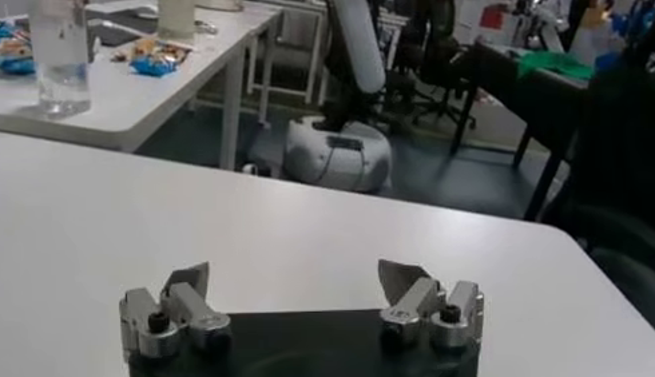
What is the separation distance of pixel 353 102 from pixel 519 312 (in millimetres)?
2041

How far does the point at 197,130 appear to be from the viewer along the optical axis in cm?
290.9

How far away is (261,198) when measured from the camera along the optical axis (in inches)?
19.50

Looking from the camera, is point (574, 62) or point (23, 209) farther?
point (574, 62)

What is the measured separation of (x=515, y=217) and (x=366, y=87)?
1.13 m

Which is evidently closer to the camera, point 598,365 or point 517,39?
point 598,365

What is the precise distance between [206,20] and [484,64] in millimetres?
1724

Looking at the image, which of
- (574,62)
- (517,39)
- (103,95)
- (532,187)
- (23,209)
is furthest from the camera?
(517,39)

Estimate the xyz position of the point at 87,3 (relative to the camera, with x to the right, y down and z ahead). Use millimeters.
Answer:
(-1424, -1096, 2582)

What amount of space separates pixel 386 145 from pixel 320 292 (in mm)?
2026

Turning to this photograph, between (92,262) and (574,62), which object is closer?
(92,262)

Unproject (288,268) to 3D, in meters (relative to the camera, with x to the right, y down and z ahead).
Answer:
(-0.036, 0.071, 0.391)

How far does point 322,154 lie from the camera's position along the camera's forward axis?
7.188ft

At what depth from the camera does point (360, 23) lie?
6.633 feet

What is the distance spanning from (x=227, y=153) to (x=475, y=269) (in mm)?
1505

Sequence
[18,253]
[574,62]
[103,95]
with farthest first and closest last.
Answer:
[574,62] > [103,95] > [18,253]

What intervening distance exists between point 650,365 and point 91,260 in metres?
0.46

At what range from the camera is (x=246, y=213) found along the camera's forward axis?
1.518 feet

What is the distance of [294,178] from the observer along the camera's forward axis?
7.563 feet

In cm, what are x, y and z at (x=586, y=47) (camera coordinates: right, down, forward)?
(411.2, -223.9, 731.3)

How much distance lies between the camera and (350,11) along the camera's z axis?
1991mm

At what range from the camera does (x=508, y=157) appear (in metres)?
3.38

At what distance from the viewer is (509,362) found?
13.29 inches
